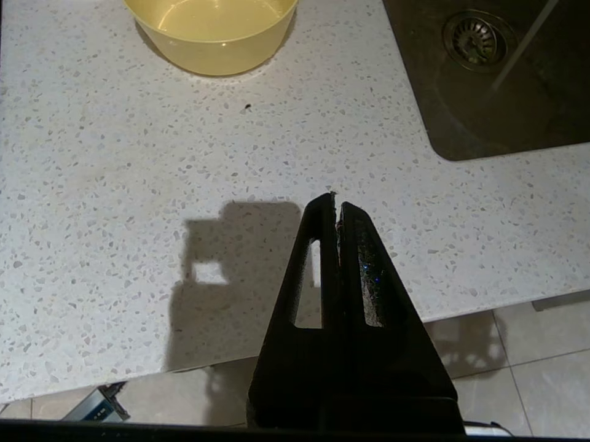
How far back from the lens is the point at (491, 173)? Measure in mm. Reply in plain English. Relative to the camera, the point at (491, 173) sits at a depth of 274 mm.
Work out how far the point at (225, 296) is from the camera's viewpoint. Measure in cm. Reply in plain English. Measured from the camera, the point at (225, 296) is 24.0 cm away.
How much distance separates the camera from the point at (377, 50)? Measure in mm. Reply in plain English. Looking through the camera, the point at (377, 50) is about 305 mm away.
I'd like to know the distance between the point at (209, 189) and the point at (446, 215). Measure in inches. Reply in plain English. The direct distance between the point at (209, 189) and the point at (446, 215) works out to 6.2 in.
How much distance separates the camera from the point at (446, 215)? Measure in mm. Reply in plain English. The z-distance from the camera to the point at (446, 215) is 262 mm.
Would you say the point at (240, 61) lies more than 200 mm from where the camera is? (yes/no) yes
